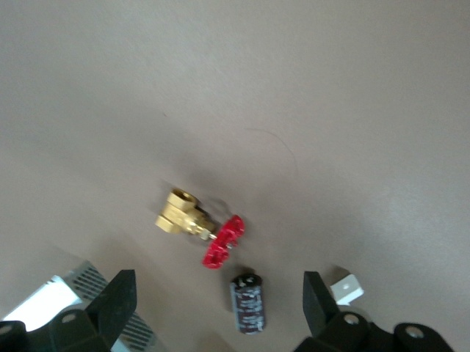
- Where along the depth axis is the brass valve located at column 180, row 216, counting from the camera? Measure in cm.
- 24.7 centimeters
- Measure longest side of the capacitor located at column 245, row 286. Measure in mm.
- 53 millimeters
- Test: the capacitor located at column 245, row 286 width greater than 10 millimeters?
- yes
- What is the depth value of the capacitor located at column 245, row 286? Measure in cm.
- 25.8 centimeters
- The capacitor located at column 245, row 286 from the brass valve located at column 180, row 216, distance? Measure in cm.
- 8.7 centimeters
